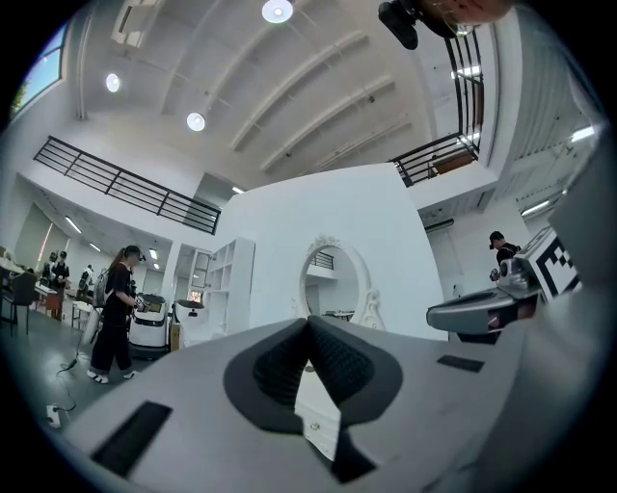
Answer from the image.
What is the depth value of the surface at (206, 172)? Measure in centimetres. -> 384.1 centimetres.
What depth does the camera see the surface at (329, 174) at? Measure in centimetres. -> 129.4 centimetres.
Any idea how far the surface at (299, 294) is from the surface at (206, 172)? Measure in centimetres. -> 498.6 centimetres.
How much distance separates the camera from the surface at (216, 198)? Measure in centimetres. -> 422.9 centimetres.
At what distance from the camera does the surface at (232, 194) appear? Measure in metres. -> 4.709 metres.
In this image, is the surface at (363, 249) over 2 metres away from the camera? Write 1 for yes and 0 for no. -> 0
